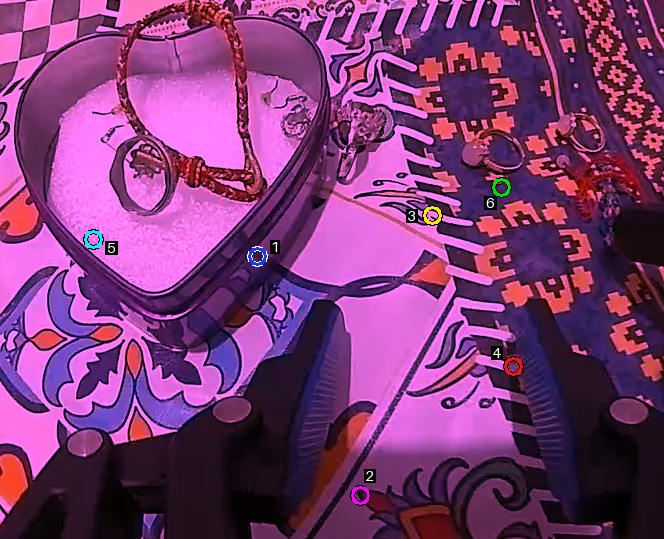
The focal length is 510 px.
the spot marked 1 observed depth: 5 inches
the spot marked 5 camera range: 5 inches
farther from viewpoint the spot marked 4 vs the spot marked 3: the spot marked 3
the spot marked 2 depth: 5 inches
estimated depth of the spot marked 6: 7 inches
